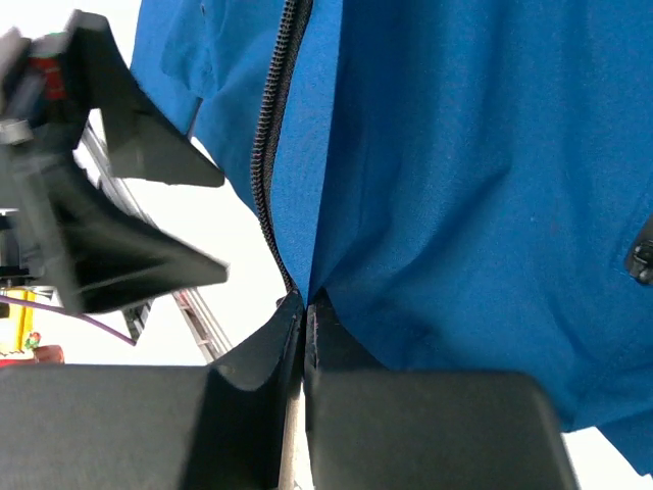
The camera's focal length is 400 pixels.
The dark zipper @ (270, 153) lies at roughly 13.9 centimetres from the camera.
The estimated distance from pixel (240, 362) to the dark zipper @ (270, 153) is 8.3 centimetres.
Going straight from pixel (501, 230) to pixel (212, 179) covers 20.4 centimetres.
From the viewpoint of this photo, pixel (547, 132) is 15.9 centimetres away.
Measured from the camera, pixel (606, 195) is 14.9 centimetres away.
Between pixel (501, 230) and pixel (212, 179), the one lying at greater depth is pixel (212, 179).
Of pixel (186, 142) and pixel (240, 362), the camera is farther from pixel (186, 142).
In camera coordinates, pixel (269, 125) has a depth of 13.8 centimetres.
